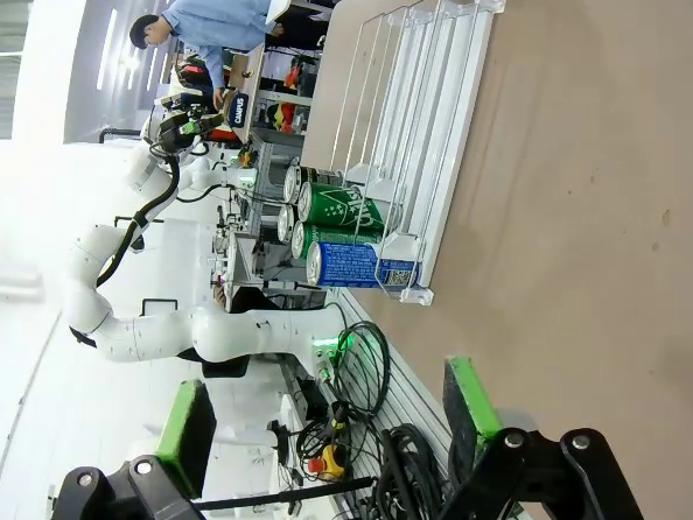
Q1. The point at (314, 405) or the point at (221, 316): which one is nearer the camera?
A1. point at (221, 316)

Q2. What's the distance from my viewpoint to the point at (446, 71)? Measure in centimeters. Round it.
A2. 50

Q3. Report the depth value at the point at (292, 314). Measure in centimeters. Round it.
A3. 109

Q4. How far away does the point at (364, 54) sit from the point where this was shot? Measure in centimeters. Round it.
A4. 77

